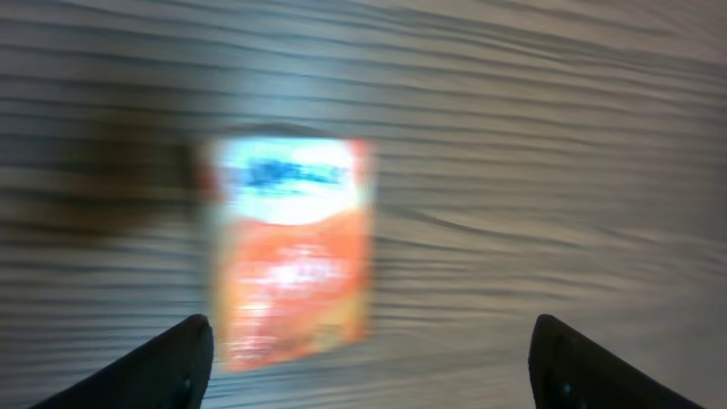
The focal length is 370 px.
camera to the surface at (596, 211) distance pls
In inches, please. I'd say 8.2 inches.
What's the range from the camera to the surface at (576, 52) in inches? Looks like 7.1 inches.
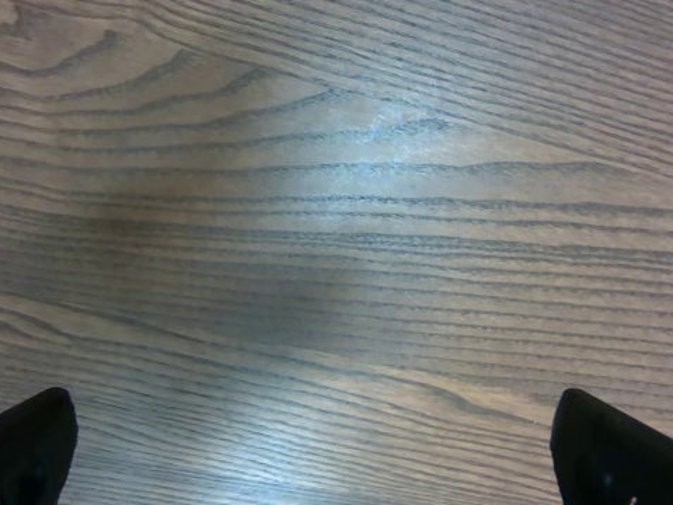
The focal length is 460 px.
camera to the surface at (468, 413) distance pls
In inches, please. I'd say 9.4 inches.
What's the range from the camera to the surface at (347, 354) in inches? Looks like 8.7 inches.
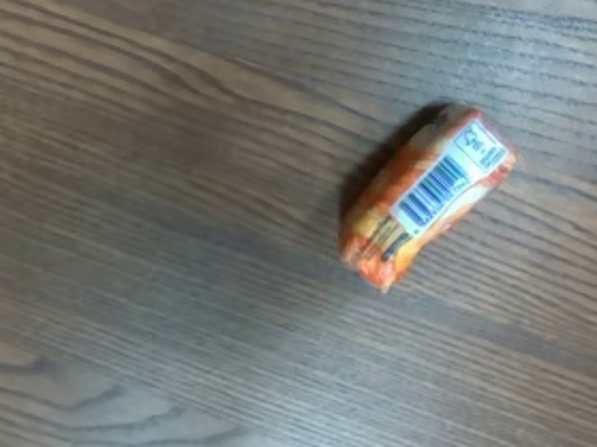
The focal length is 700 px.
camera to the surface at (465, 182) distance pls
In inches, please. I'd say 9.9 inches.
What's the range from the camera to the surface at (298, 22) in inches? Looks like 11.5 inches.
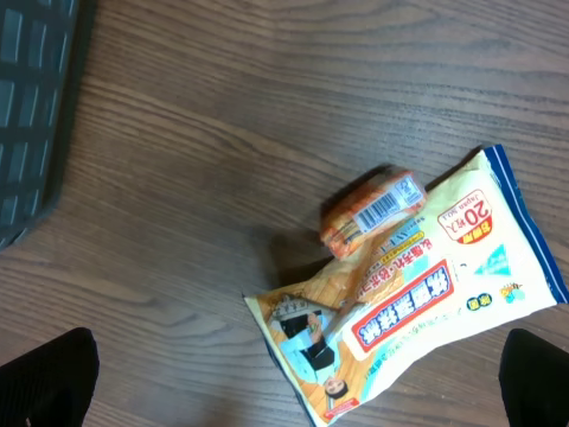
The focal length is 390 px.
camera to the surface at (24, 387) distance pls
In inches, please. I'd say 2.9 inches.
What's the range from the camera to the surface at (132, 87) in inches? Looks like 11.9 inches.
